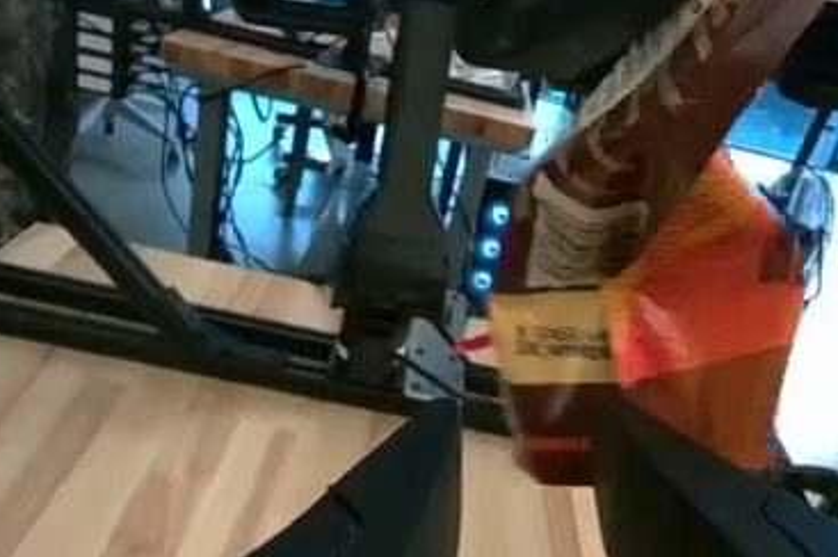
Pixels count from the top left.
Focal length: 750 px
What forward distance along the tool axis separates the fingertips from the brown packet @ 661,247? Around 8 mm.
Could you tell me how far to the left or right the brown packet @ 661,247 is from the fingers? 17 mm to the right.
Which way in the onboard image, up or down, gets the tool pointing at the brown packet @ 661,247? Up.
